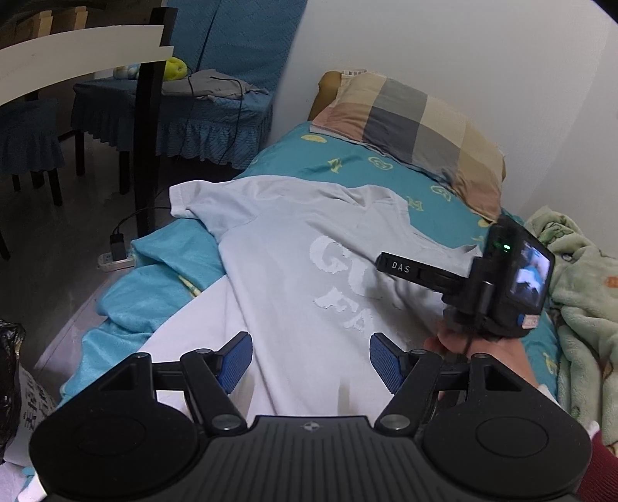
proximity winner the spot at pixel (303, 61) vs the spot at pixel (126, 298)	spot at pixel (126, 298)
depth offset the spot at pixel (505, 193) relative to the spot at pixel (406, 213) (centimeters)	61.3
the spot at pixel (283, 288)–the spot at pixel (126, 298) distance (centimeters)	16.4
